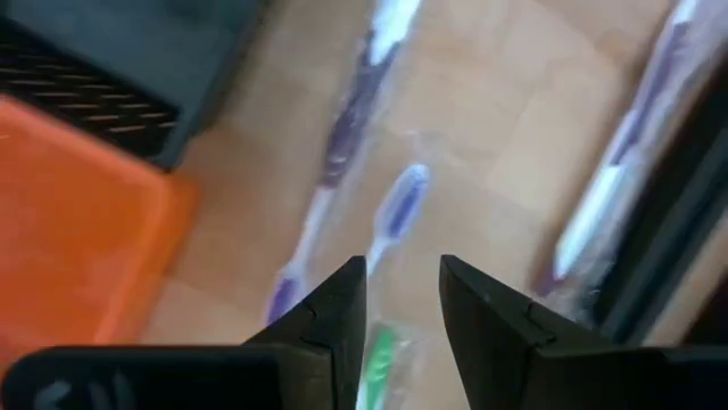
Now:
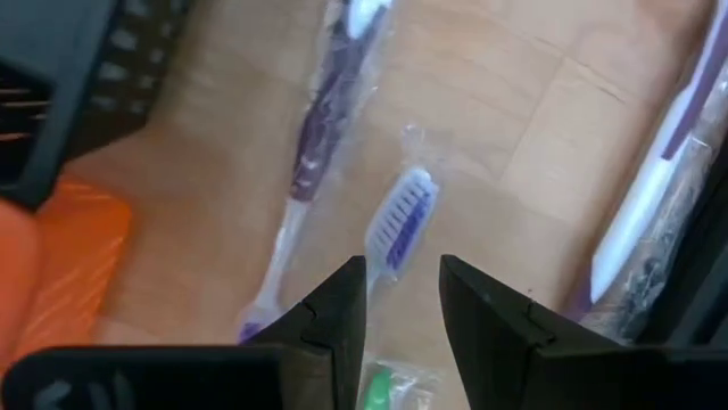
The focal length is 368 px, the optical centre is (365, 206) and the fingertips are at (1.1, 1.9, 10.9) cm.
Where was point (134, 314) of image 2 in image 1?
[193, 275]
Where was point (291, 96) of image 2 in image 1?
[325, 106]
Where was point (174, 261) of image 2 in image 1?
[226, 232]
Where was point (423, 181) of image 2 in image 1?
[421, 174]
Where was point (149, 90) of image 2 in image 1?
[218, 100]
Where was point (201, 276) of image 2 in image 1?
[247, 245]
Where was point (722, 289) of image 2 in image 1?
[655, 269]
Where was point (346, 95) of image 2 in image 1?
[368, 106]
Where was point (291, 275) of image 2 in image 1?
[318, 245]
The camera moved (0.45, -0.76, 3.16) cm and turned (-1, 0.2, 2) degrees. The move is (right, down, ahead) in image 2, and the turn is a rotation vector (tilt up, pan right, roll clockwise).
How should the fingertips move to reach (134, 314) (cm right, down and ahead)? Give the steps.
Match in image 1: (193, 275)
Lens distortion: small
With the camera's turn undone = (193, 275) rotated by (1, -0.2, -2) degrees = (194, 274)
Shift in x = 194 - 134 = 60 px
Pixels from centre = 194 - 365 = -171 px
Depth = (focal length × move right - pixels from centre × move ahead) / shift = (368 × 0.45 - (-171) × 3.16) / 60 = (165.6 - (-540.36)) / 60 = 705.96 / 60 = 11.8 cm
Right of the camera = (x - centre x) × depth / focal length = (134 - 365) × 11.8 / 368 = -7.4 cm
Down from the camera = (y - centre y) × depth / focal length = (314 - 206) × 11.8 / 368 = 3.5 cm
From the fingertips = (right, down, depth) - fingertips = (-7.4, 3.5, 11.8) - (1.1, 1.9, 10.9) = (-8.5, 1.6, 0.9) cm
Would closing now pinch that exact spot? no
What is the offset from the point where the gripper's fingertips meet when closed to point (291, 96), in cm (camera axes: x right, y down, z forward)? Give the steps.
Match in image 1: (325, 106)
Lens distortion: small
With the camera's turn undone = (325, 106) rotated by (1, -0.2, -2) degrees = (320, 101)
Shift in x = 320 - 291 = 29 px
Pixels from centre = 320 - 365 = -45 px
Depth = (focal length × move right - pixels from centre × move ahead) / shift = (368 × 0.45 - (-45) × 3.16) / 29 = (165.6 - (-142.2)) / 29 = 307.8 / 29 = 10.6 cm
Right of the camera = (x - centre x) × depth / focal length = (291 - 365) × 10.6 / 368 = -2.1 cm
Down from the camera = (y - centre y) × depth / focal length = (96 - 206) × 10.6 / 368 = -3.2 cm
From the fingertips = (right, down, depth) - fingertips = (-2.1, -3.2, 10.6) - (1.1, 1.9, 10.9) = (-3.2, -5.1, -0.3) cm
Would closing now pinch that exact spot? no
